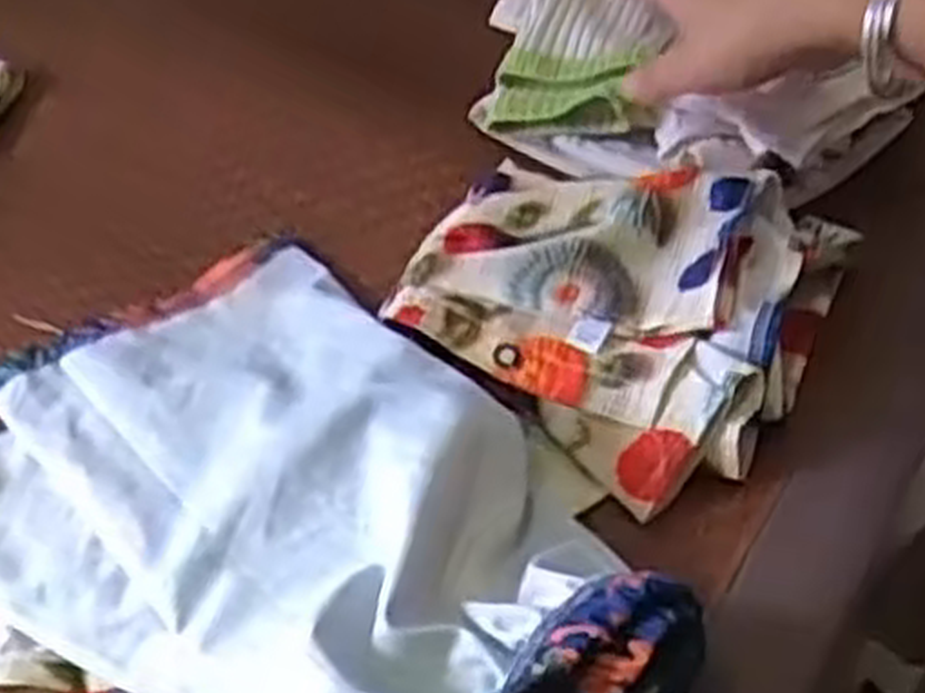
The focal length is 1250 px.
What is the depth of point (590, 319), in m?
0.555
